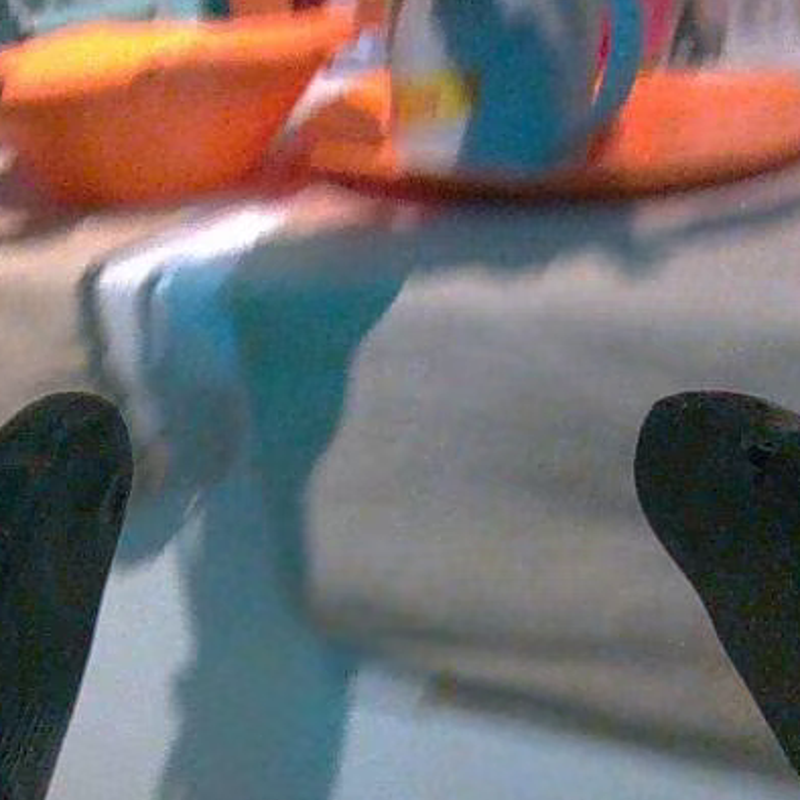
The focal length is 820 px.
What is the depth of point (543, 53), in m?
0.276
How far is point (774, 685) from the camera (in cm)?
8.0
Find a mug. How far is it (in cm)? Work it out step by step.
Location: (500, 13)
Opposite edges: (388, 45), (639, 58)
Apparent size = sqrt((639 - 388)**2 + (58 - 45)**2) = 251 px
True size ~ 8.8 cm
Distance = focal length * true size / apparent size = 820 * 8.8 / 251 = 28.7 cm
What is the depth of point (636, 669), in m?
0.275
